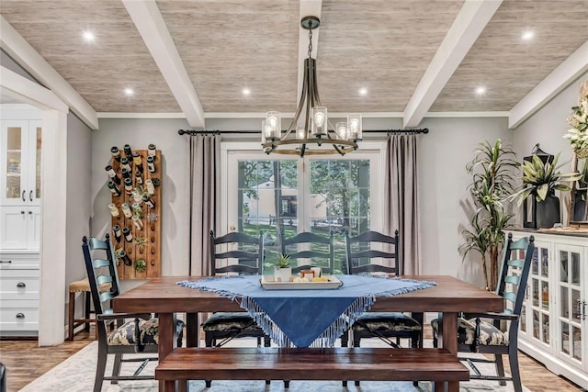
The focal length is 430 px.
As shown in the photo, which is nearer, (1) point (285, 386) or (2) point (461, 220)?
(1) point (285, 386)

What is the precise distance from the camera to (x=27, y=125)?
15.0 ft

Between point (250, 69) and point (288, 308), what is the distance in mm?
2541

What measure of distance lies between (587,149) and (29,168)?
16.9ft

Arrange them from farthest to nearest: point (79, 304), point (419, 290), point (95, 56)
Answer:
point (79, 304) > point (95, 56) > point (419, 290)

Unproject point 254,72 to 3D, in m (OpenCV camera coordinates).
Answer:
(-0.39, -1.19, 4.18)

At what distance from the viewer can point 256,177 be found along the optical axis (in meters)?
5.10

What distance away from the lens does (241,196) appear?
200 inches

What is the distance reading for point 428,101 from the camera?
14.3ft

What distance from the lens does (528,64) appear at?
397cm

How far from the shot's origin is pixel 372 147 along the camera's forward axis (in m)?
5.02

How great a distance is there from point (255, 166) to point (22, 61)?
97.7 inches

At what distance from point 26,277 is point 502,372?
436 centimetres

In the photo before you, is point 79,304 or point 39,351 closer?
point 39,351

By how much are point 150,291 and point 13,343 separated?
2.57 metres

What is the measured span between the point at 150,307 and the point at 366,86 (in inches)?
121

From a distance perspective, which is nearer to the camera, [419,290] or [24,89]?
[419,290]

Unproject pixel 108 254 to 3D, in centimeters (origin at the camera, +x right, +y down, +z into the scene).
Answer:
(-134, 43, 312)

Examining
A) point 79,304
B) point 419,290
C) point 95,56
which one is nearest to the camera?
point 419,290

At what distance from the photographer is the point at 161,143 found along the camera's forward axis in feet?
16.6

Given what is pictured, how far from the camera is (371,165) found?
5.08 metres

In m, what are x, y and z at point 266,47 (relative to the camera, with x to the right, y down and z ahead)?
(-0.24, -1.30, 3.76)

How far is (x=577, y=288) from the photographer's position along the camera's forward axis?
3.09 metres
